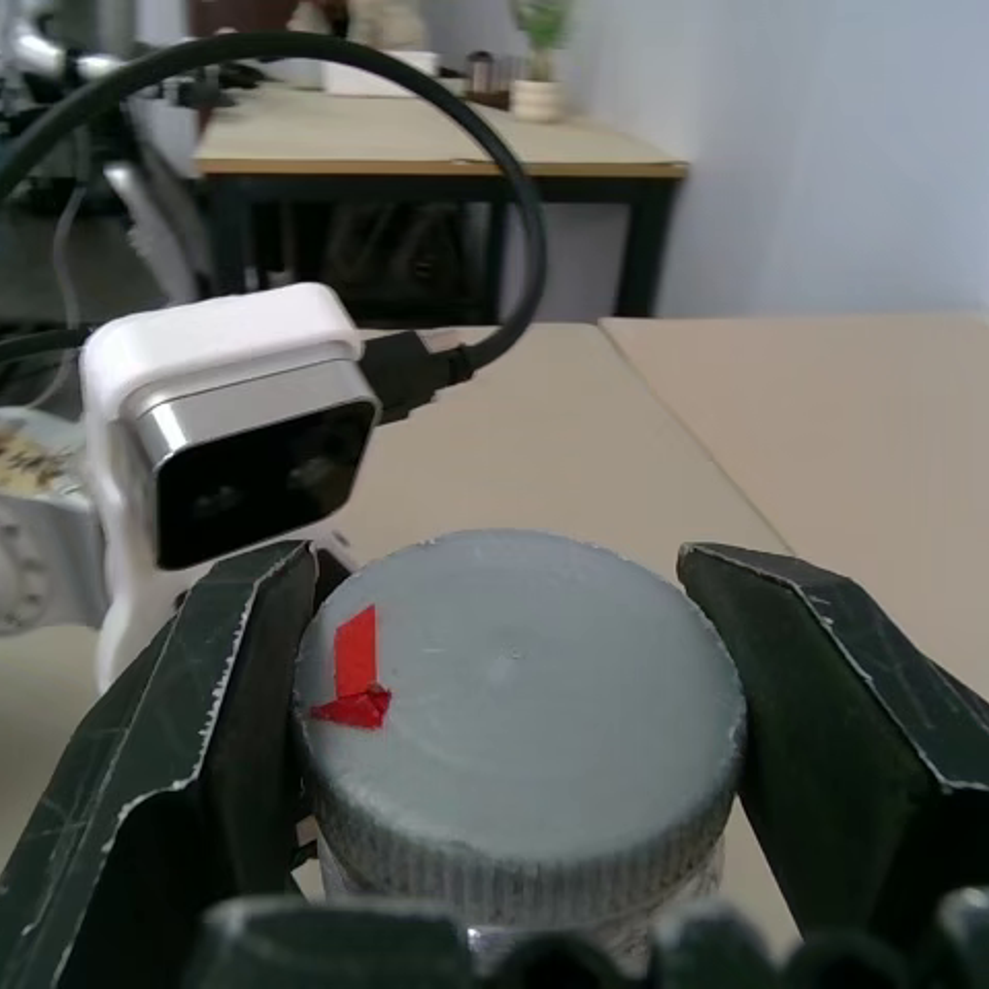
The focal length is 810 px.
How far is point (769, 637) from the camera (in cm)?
7.8
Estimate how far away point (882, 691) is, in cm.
6.3
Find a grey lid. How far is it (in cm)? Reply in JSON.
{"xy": [547, 773], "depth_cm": 7.1}
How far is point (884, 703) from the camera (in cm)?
6.2
